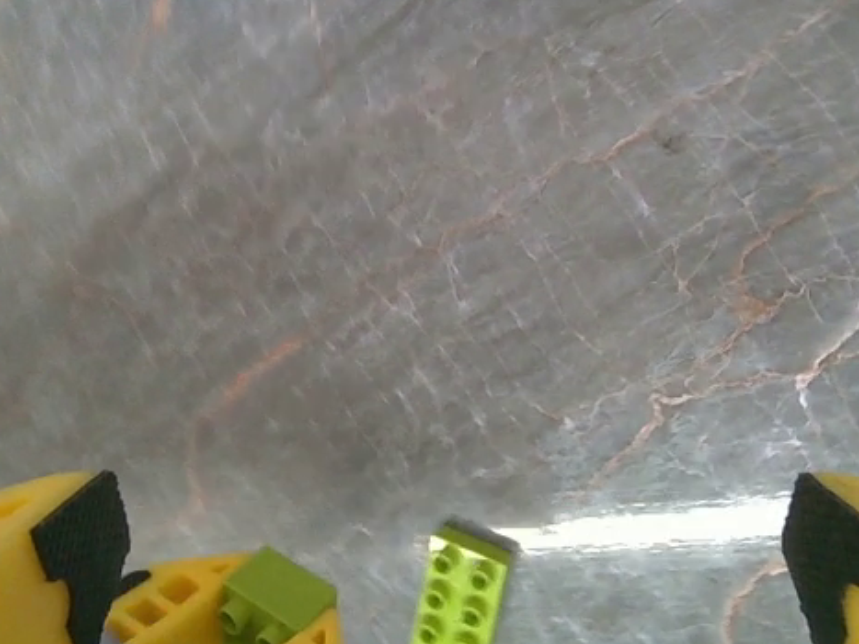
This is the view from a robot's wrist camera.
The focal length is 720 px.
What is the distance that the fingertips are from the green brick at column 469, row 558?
~20.9 cm
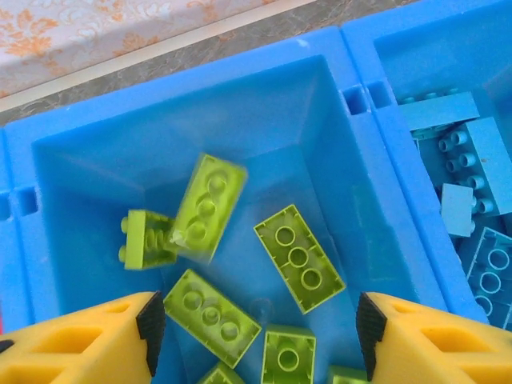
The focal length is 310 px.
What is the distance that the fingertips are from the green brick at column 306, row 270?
~11.1 cm
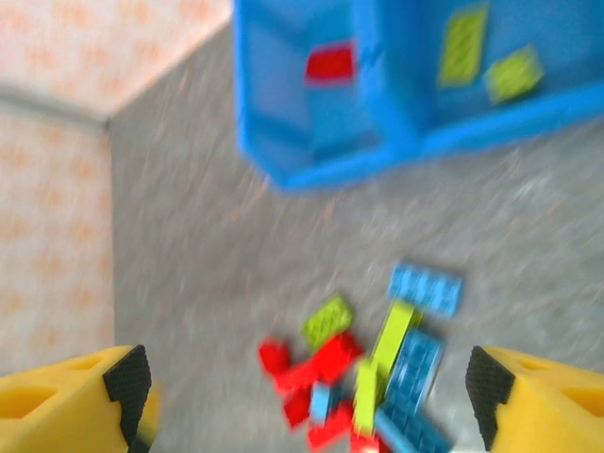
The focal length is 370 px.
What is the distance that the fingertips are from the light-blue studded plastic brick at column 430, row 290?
~26.7 cm
